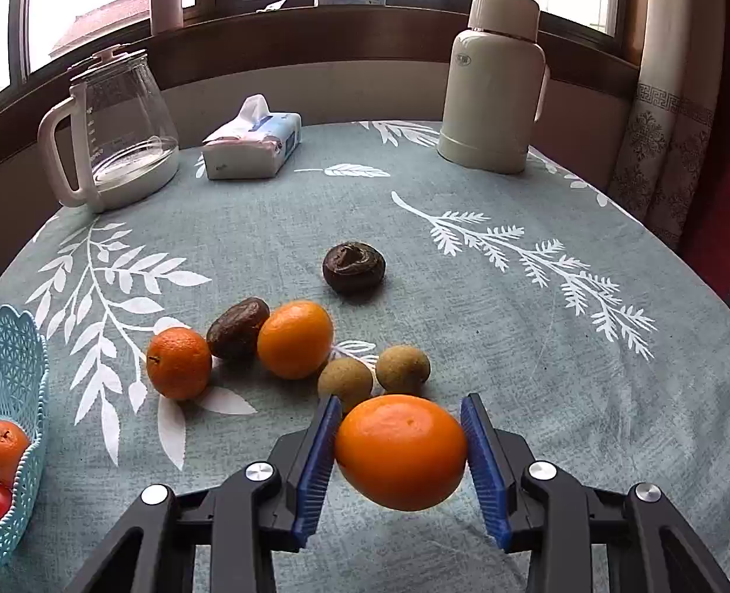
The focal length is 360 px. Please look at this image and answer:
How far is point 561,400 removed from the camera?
178mm

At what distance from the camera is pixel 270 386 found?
192 mm

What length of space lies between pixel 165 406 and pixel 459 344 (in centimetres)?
17.9

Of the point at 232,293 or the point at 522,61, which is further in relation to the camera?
the point at 522,61

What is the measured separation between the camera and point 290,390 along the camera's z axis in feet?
0.622

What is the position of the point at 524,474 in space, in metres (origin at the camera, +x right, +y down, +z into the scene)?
(0.036, 0.040, 0.069)

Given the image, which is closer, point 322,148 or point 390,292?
point 390,292

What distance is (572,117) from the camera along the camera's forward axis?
0.726m

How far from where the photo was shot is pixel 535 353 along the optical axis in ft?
0.672

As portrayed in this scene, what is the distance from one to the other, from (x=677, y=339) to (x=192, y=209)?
1.509 ft

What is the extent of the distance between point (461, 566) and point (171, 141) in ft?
1.767

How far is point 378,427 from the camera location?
3.88 inches

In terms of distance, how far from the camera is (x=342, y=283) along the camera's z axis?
23.9cm

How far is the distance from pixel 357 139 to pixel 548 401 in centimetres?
43.8

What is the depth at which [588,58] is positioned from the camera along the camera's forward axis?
618 mm

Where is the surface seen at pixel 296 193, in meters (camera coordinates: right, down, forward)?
(-0.069, -0.102, 0.347)

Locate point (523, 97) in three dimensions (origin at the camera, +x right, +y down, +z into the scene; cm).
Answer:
(18.8, -25.0, 36.7)

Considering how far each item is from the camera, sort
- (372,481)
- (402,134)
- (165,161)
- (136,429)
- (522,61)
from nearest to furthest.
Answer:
1. (372,481)
2. (136,429)
3. (522,61)
4. (165,161)
5. (402,134)

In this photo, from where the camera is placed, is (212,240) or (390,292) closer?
(390,292)

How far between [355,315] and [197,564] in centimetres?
17.2

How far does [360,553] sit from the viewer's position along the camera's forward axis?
0.397 ft

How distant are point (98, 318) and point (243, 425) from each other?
164 millimetres

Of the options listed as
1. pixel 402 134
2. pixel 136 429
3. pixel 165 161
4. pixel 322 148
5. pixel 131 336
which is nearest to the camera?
pixel 136 429
